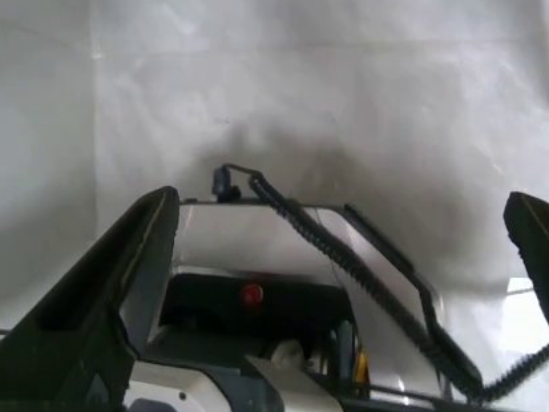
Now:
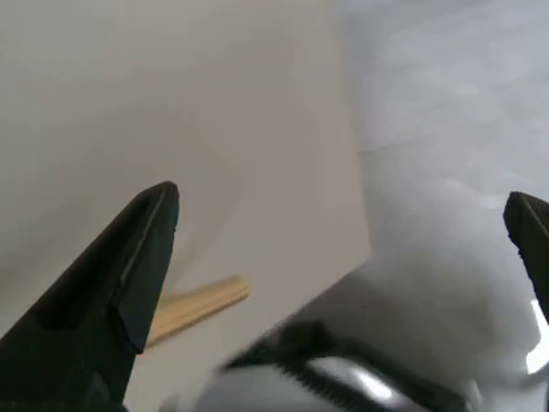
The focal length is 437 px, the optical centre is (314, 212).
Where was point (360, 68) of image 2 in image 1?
out of view
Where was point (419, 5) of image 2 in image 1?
out of view
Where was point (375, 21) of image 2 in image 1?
out of view
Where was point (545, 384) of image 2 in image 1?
out of view
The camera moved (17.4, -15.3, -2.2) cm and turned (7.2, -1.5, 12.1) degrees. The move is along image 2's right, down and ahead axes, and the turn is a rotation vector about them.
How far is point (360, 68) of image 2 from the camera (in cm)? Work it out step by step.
In image 1: out of view, so can't triangulate
Depth ≈ 74.7 cm
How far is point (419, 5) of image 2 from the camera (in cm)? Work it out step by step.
In image 1: out of view, so can't triangulate
Depth ≈ 71.6 cm
